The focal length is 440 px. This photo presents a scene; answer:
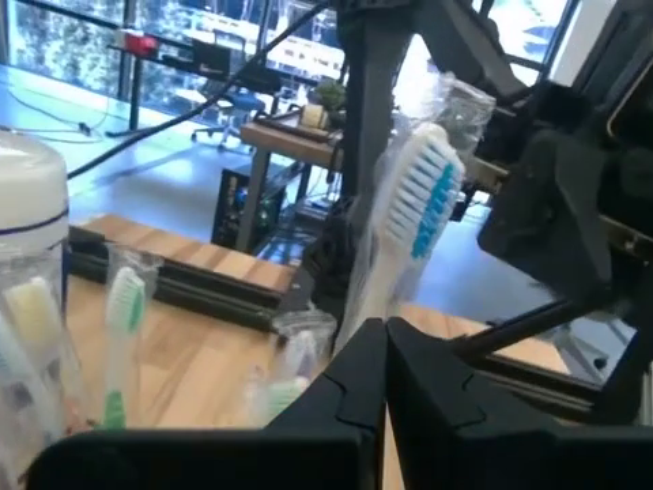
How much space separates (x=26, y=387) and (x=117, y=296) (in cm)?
5.0

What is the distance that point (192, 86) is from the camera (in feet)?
13.271

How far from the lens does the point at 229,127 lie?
13.918 feet

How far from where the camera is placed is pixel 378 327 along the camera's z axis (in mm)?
97

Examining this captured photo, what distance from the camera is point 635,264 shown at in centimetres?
18.7

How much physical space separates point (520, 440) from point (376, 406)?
0.082ft

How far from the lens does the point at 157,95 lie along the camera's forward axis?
13.597 ft

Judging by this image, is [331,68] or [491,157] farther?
[331,68]

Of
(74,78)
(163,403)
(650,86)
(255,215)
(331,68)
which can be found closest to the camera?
(650,86)

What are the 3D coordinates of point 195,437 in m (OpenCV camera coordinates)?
(-0.010, 0.015, 0.035)

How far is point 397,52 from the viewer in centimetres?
46.8

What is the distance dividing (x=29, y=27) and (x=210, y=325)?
5.154 m

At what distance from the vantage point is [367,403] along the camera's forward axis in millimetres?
64

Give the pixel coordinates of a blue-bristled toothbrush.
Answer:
[365,294]

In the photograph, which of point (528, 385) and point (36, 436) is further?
point (528, 385)

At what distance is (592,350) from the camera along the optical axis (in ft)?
7.806

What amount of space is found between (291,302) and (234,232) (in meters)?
1.809

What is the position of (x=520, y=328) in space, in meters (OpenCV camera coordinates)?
(0.215, 0.092, 0.475)
